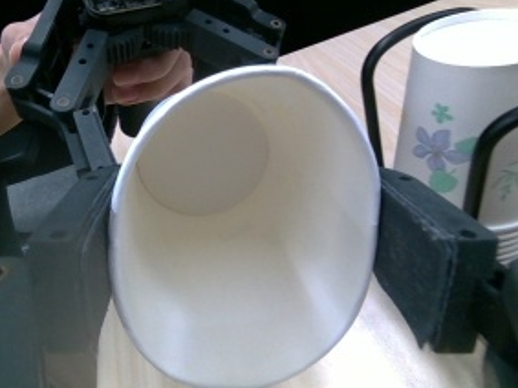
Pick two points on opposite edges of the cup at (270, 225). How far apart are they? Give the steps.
Real span ≈ 6.0 cm
Edge pixels: (110, 225), (376, 225)
Apparent span = 376 - 110 = 266 px
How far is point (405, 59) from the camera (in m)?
0.422
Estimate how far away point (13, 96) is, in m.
0.164
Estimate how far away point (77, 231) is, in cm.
7.1
